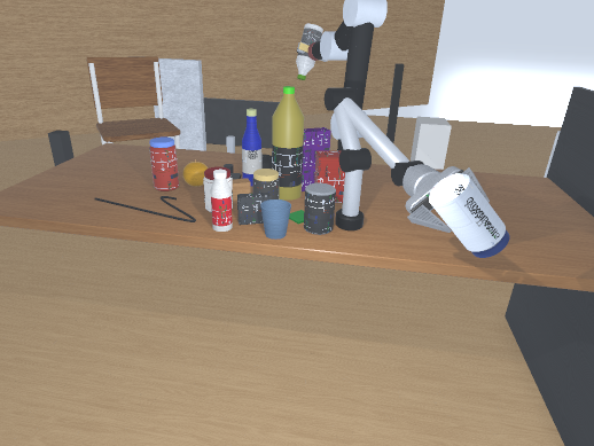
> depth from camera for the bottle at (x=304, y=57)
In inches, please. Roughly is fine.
57 in
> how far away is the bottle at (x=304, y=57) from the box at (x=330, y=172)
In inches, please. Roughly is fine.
21 in
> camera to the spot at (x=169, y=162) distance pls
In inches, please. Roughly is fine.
47 in
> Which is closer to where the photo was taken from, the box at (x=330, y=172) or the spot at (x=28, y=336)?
The box at (x=330, y=172)
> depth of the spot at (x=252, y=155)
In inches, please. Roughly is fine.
49 in
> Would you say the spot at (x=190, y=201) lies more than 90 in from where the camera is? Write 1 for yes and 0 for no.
0
